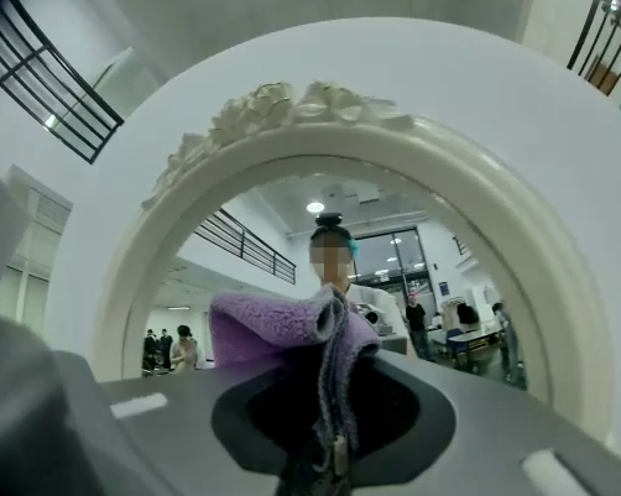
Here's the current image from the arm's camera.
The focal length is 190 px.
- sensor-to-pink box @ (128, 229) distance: Pink box not found
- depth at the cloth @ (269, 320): 0.089 meters
